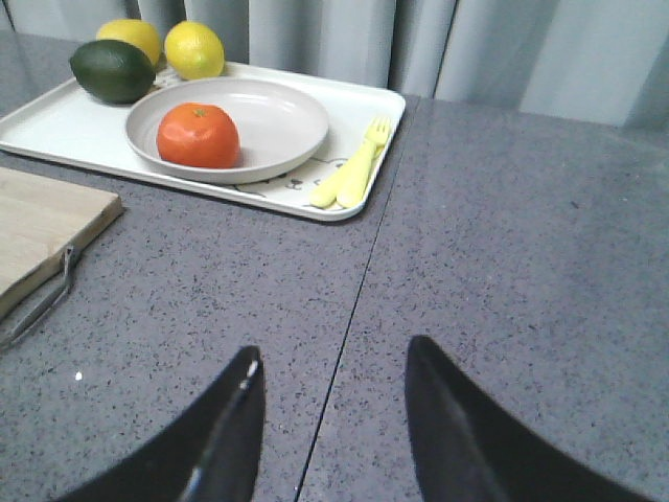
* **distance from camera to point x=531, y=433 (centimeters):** 7.6
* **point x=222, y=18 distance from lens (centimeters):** 70.4
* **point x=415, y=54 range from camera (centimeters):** 63.0
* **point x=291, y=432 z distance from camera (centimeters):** 28.6
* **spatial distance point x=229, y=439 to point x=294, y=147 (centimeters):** 46.8
